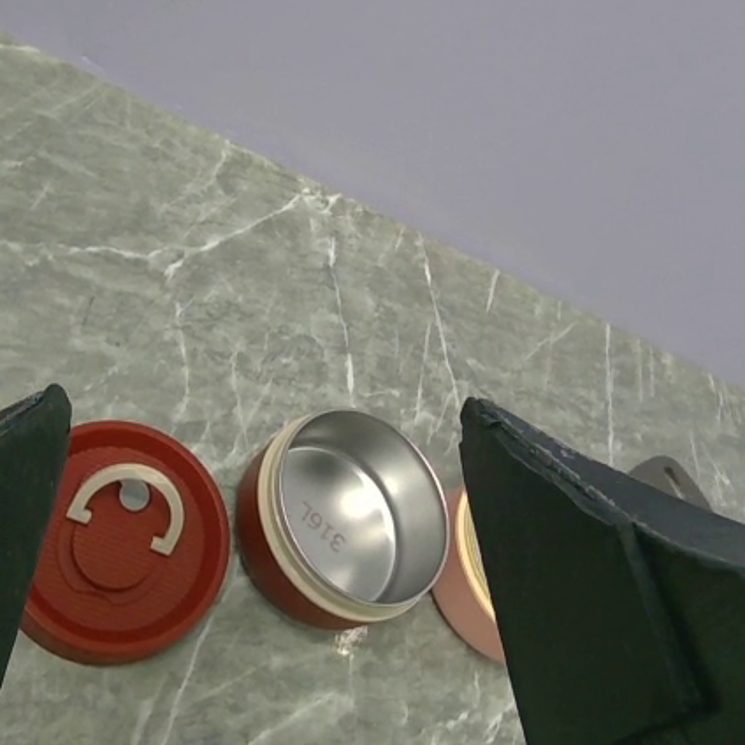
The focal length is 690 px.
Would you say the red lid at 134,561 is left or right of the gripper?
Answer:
left
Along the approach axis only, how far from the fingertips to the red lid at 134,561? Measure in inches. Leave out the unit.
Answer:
1.6
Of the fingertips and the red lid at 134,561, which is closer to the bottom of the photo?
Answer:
the red lid at 134,561
